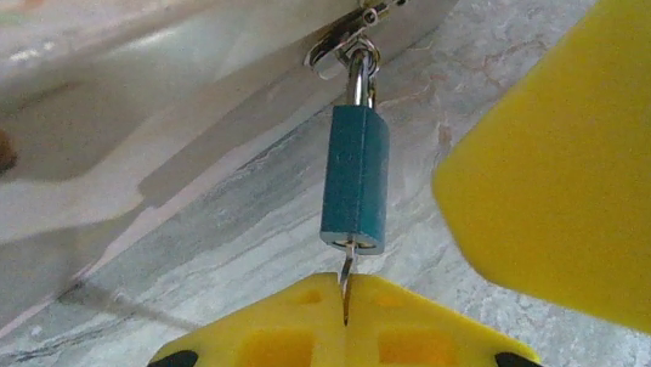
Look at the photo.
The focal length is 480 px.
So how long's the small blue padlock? The longest measurement of the small blue padlock is around 3.9 centimetres.
